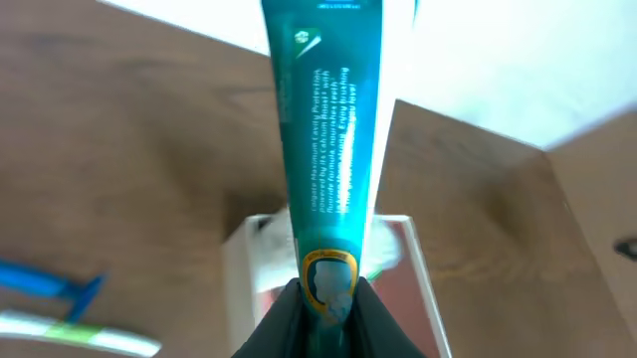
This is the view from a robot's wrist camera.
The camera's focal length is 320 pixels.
the depth at the box at (238, 268) (mm)? Return JSON.
Answer:
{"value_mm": 299}
depth of the blue razor at (50, 283)
Measure in mm. Return JSON.
Answer:
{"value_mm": 253}
How far away does the spot at (121, 305) sit from the point where this was shot (mm)? Return JSON.
Answer:
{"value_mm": 281}
For this photo, is the tube at (326, 149) or the spot at (444, 78) closer to the camera? Return JSON.
Answer:
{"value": "tube at (326, 149)"}
Tell me how far it is between the tube at (326, 149) and the box at (238, 268). Measure in mm. Return JSON.
Answer:
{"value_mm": 264}
The spot at (82, 239) vs the spot at (43, 51): is the first one farther from the camera? Return JSON.
Answer:
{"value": false}
